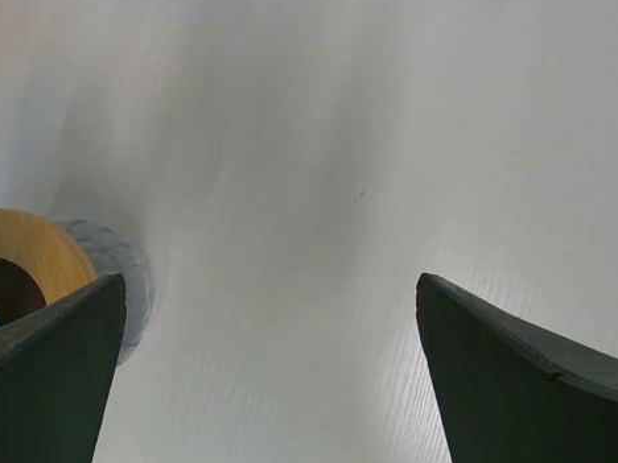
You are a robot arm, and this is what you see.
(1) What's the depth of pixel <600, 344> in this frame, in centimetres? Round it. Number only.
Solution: 32
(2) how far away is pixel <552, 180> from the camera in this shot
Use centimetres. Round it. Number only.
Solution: 33
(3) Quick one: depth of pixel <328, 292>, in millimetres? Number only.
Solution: 344
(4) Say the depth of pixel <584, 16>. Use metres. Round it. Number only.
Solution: 0.33
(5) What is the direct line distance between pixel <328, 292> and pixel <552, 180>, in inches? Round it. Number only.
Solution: 6
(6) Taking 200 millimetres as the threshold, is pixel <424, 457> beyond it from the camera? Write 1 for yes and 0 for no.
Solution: 1
